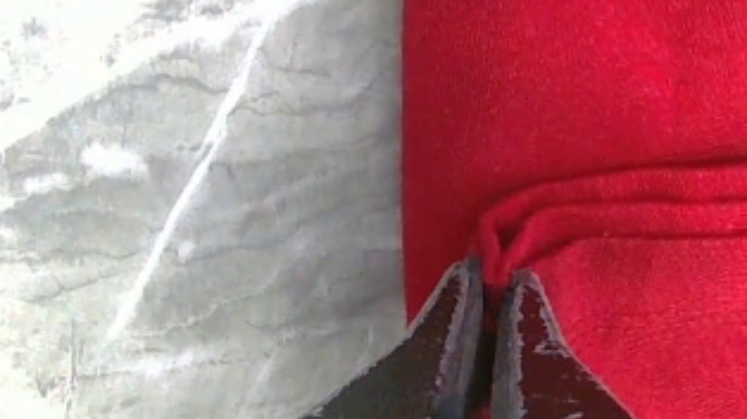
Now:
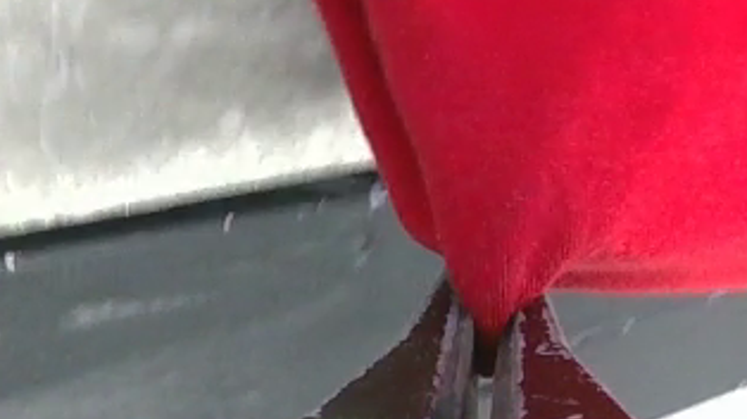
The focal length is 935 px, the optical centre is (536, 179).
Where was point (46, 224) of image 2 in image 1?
out of view
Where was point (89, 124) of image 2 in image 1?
out of view
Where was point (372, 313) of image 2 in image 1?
out of view
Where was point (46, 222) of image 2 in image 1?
out of view
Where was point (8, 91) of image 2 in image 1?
out of view
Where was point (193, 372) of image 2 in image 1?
out of view
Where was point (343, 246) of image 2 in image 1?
out of view
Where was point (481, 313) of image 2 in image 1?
on the gripper
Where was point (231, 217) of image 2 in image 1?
out of view
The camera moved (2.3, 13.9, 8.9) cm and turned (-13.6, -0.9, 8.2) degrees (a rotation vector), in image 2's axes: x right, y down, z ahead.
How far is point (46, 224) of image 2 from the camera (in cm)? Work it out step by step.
Match in image 1: out of view, so can't triangulate
Depth by eye: about 17.8 cm
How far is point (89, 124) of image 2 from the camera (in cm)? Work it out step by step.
Match in image 1: out of view, so can't triangulate
Depth by eye: about 17.1 cm
